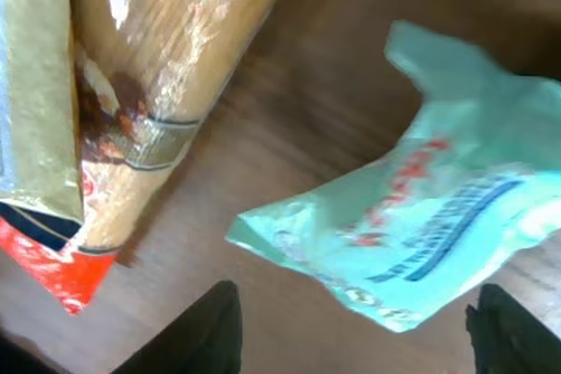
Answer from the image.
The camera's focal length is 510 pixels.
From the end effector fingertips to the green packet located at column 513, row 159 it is 2.0in.
